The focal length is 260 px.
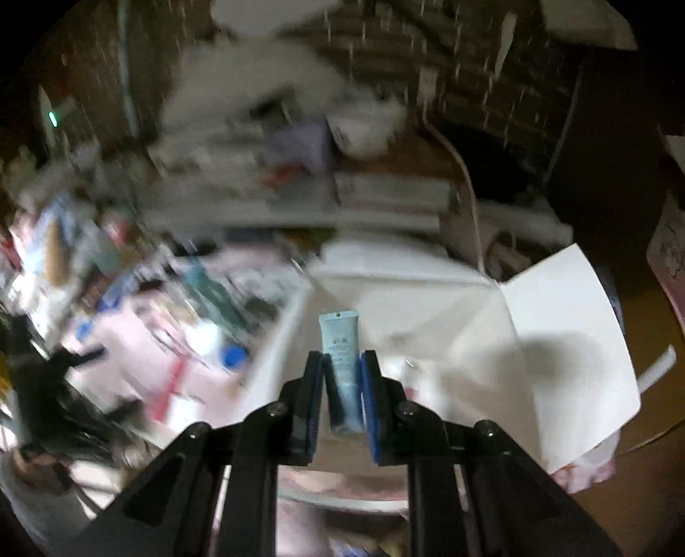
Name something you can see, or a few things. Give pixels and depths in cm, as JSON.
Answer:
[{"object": "small pale blue tube", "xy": [340, 342], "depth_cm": 12.9}, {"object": "open white-lined box", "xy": [427, 308], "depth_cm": 21.2}]

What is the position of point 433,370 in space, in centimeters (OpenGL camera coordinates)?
(10.6, -9.4, -28.3)

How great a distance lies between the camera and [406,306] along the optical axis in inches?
8.47

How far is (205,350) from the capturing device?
0.243 meters

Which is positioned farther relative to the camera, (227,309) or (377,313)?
(227,309)

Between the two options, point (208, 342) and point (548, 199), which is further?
point (548, 199)

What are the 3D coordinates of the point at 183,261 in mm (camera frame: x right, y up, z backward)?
(-247, 44, -352)

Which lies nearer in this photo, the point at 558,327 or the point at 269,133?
the point at 558,327

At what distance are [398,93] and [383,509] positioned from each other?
70.8cm

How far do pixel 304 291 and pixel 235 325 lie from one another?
15.5 cm

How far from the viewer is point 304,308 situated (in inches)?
7.23

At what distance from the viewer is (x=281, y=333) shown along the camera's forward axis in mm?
175

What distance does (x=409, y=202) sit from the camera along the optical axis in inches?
12.06

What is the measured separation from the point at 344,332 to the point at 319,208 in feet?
0.778

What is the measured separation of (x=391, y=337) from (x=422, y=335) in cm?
3.1

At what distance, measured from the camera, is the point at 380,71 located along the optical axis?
41.6 cm

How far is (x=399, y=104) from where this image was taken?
0.449 metres

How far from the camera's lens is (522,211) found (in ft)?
1.099
